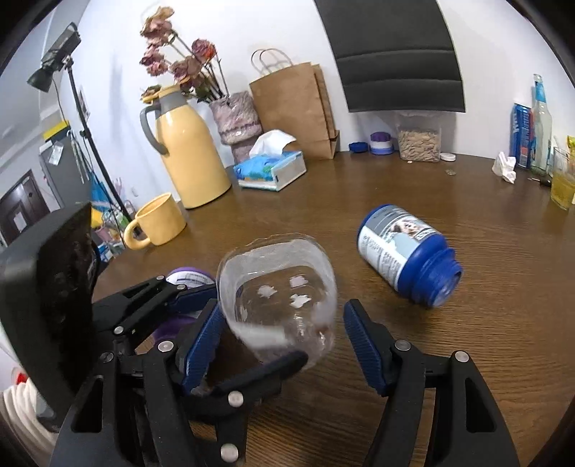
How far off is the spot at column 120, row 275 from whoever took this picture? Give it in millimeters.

about 371 mm

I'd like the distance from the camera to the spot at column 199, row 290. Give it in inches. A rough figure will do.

about 6 in

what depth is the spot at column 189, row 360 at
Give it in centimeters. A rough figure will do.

about 7 cm

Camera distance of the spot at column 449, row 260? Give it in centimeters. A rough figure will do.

about 13 cm

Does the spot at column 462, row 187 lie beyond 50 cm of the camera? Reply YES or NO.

NO

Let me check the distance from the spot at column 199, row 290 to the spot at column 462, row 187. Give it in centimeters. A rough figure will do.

about 42 cm

